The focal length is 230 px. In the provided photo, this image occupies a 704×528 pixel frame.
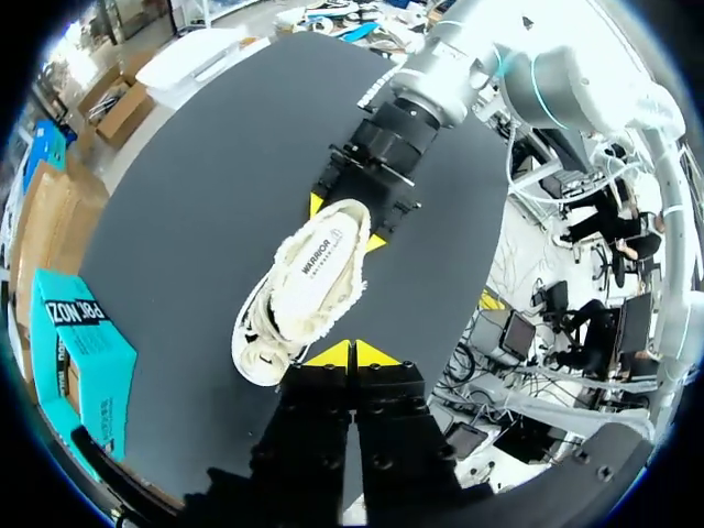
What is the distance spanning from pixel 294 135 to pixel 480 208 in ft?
1.184

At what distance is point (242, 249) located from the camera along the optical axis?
295mm

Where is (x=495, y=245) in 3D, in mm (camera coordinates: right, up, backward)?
(273, 25, -390)

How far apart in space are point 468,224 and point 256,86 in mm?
491

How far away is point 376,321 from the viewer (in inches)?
12.56

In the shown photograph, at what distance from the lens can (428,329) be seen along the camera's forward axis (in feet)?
1.097

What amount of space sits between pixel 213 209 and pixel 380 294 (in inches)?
10.83

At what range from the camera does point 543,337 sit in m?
1.363

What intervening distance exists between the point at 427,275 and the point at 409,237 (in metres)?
0.065

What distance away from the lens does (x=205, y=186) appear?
295 mm

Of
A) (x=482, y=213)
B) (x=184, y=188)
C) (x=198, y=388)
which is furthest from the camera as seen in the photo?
(x=482, y=213)

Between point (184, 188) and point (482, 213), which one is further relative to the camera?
point (482, 213)

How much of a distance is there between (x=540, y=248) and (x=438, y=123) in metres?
1.900

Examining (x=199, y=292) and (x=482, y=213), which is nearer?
(x=199, y=292)

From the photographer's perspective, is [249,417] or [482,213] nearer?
[249,417]

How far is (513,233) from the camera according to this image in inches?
55.31

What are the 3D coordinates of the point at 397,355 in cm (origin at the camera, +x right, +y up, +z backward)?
(6.4, -14.3, -31.7)

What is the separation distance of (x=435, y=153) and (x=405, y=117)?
19.8 centimetres

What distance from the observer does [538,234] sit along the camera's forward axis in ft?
4.874

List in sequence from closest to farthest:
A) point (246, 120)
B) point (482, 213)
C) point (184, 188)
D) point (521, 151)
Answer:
point (184, 188) < point (246, 120) < point (482, 213) < point (521, 151)

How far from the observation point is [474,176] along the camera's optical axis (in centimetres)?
40.4

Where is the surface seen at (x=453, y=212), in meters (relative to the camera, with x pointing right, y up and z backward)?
(0.174, 0.080, -0.376)

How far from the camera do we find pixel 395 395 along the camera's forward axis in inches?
2.86
